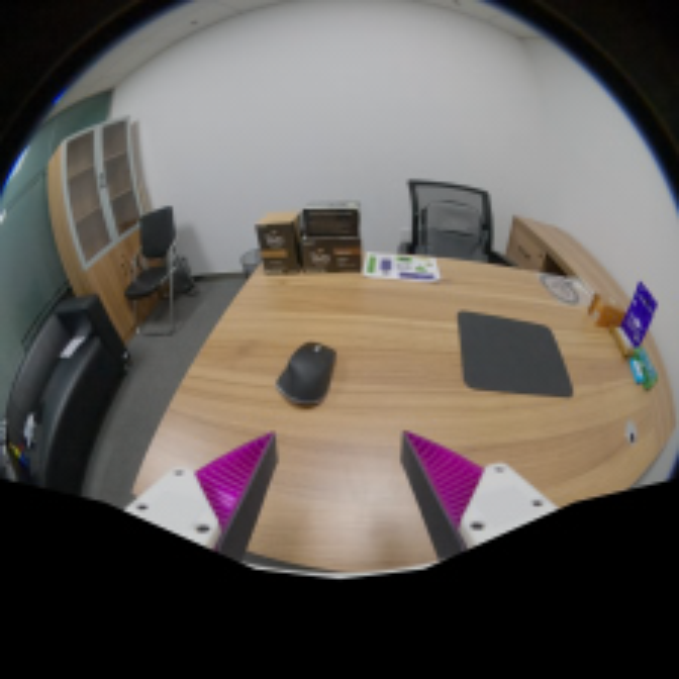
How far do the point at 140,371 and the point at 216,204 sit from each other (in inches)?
53.72

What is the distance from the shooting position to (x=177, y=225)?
184.4 centimetres

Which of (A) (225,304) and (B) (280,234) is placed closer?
(B) (280,234)

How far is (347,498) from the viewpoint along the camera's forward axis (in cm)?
28.1

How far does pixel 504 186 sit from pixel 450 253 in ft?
3.430

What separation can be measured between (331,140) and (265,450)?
1.816m

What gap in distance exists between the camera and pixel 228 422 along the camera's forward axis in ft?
1.193

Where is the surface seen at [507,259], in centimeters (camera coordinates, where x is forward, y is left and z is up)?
(104.1, -80.2, 37.7)

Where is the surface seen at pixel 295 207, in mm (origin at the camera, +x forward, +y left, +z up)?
(1714, 316, 930)

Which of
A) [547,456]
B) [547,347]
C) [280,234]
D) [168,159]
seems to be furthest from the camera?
[168,159]

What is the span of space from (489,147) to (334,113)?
1041mm

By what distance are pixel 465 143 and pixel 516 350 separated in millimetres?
1578

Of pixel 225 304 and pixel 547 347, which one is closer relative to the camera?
pixel 547 347

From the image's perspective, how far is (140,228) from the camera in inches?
58.98

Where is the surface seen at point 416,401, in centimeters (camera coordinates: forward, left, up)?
(38.0, -11.6, -9.5)

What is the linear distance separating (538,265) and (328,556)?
1.415 meters

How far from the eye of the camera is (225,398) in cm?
39.7

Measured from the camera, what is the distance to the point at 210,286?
2138mm

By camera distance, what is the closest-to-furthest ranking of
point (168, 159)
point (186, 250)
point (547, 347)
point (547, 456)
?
point (547, 456) → point (547, 347) → point (168, 159) → point (186, 250)

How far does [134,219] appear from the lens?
1530mm

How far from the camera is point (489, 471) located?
3.72 inches

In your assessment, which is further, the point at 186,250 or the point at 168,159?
the point at 186,250

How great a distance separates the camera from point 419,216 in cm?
104.3
